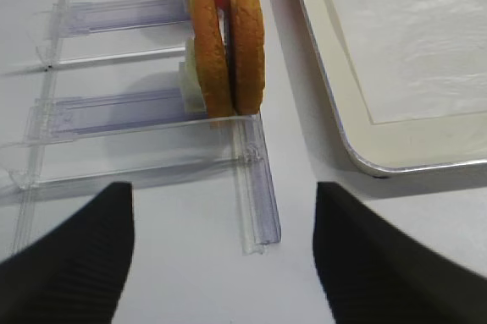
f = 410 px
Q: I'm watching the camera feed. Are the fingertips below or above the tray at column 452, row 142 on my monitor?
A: below
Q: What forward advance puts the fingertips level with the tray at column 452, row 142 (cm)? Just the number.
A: 17.6
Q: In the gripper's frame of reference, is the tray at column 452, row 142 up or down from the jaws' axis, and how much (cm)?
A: 6.1 down
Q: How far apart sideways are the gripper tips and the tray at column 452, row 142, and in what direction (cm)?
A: 17.0 to the right
